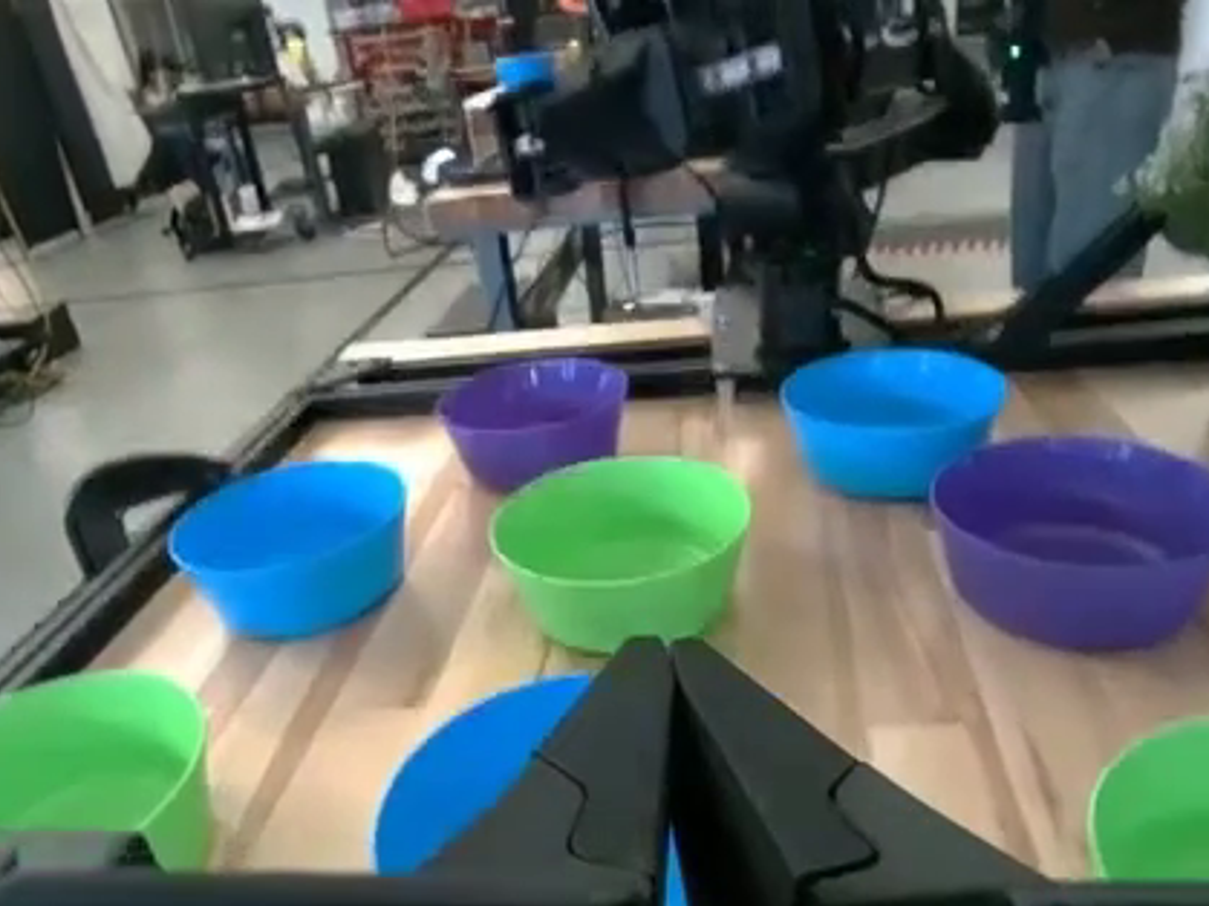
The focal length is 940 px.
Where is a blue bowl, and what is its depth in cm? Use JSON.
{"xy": [315, 509], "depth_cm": 52.8}
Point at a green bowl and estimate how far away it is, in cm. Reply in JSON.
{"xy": [618, 535], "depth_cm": 49.5}
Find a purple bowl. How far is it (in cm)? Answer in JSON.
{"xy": [1092, 523], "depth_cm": 44.6}
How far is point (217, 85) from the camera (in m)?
4.75
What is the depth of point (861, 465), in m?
0.50
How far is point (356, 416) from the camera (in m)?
0.73
